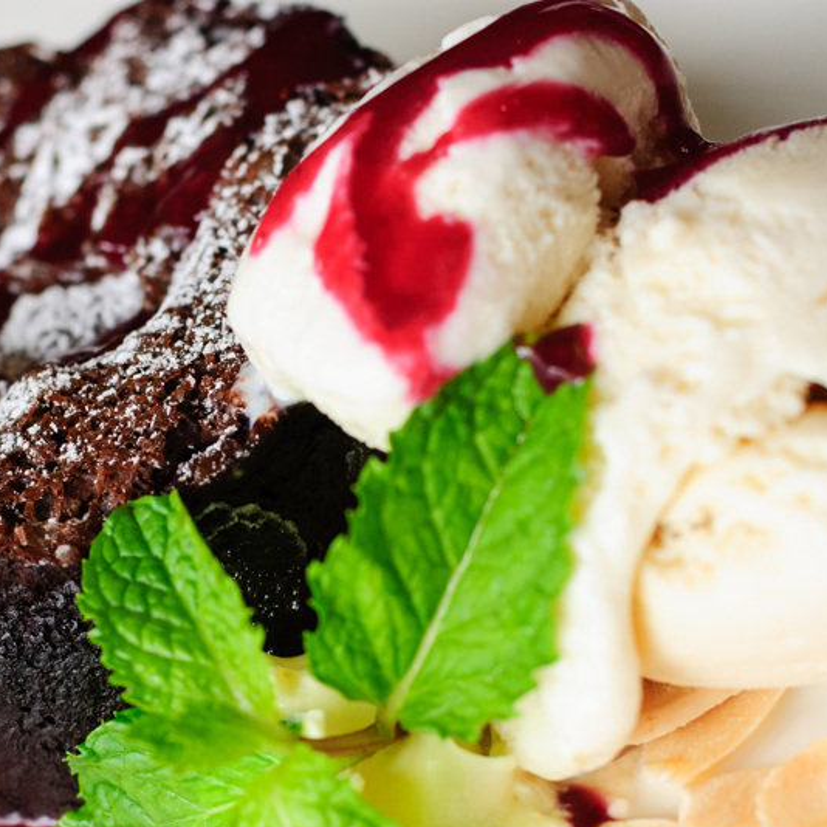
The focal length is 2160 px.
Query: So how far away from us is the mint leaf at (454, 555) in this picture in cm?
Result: 16.0
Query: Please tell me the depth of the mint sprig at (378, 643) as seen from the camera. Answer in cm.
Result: 16.3
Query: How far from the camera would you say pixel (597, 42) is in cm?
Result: 16.4
